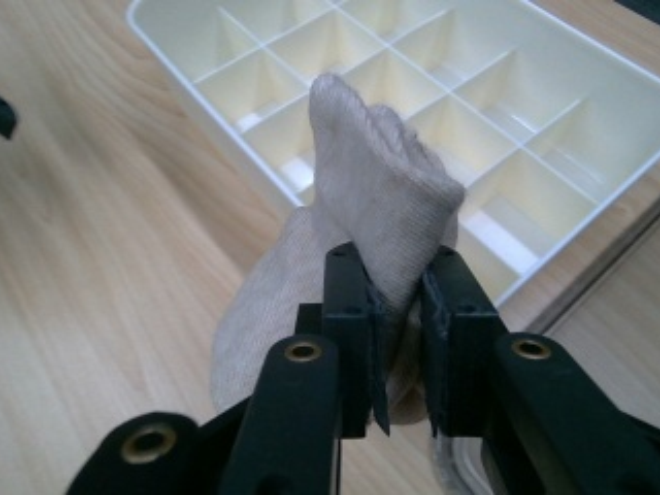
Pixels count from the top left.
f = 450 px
Estimate the distance from the camera to point column 545, row 232. (Unit: mm) Format: JSON
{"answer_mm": 276}

whether point column 322, row 221 is farther from the viewer than point column 580, row 240
Format: JSON
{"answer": false}

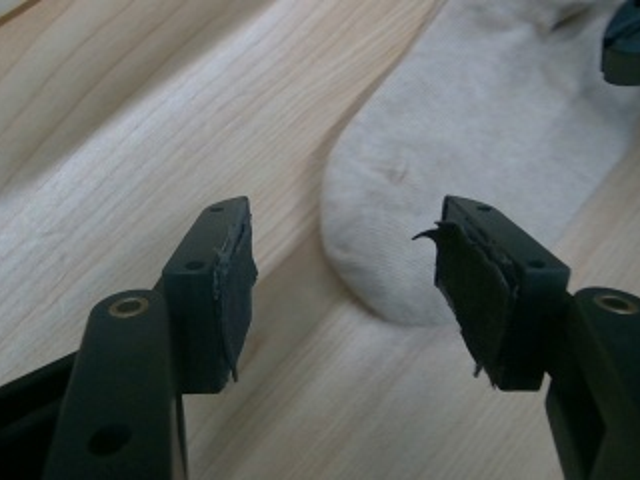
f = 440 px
Estimate the distance from the camera to point column 49, row 339. (Unit: mm) Format: JSON
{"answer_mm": 120}

whether point column 25, row 243 is farther from the viewer than point column 577, row 75
Format: JSON
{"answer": false}

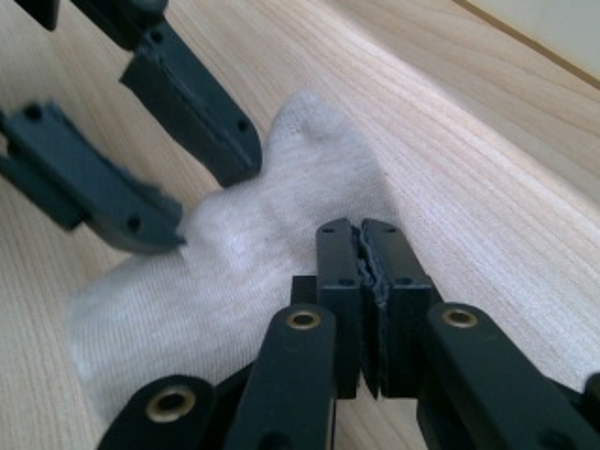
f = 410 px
Estimate the distance from the camera to point column 29, row 158. (Unit: mm) Format: JSON
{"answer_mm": 82}

whether point column 299, row 182 is farther from the viewer than point column 186, row 173
Format: JSON
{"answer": false}

